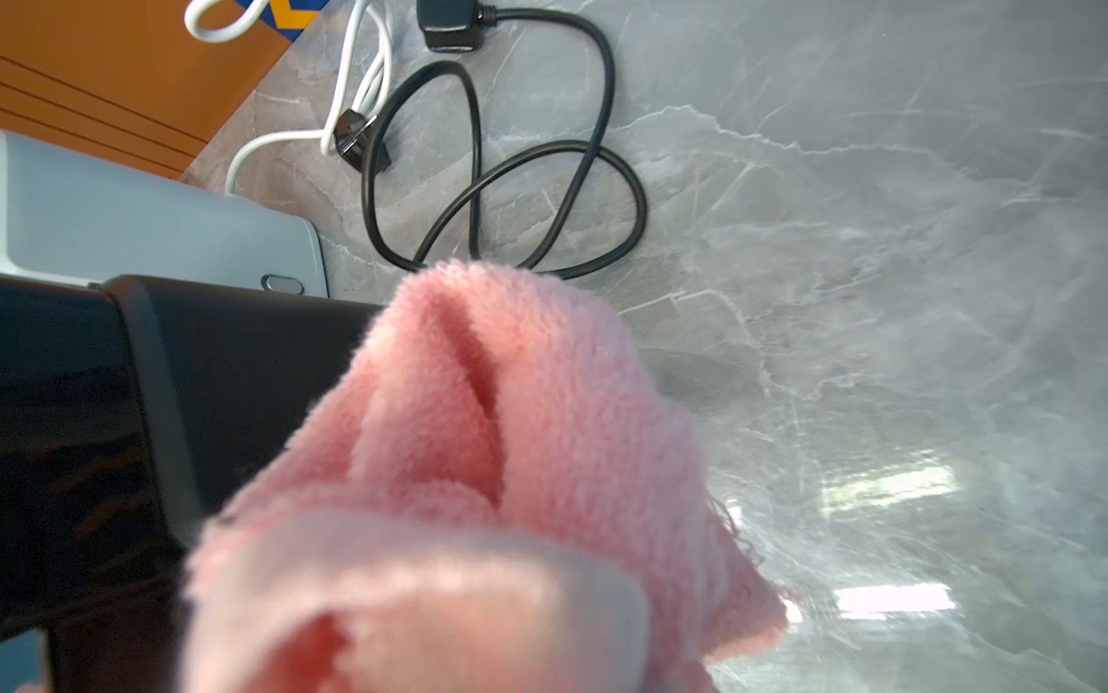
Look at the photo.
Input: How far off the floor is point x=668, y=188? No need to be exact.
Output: Its height is 0 centimeters.
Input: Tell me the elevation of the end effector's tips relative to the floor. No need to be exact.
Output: I'd estimate 15 centimeters.
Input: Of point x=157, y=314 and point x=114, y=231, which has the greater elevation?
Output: Point x=157, y=314 is higher.
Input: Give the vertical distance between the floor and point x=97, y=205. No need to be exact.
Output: Its height is 15 centimeters.
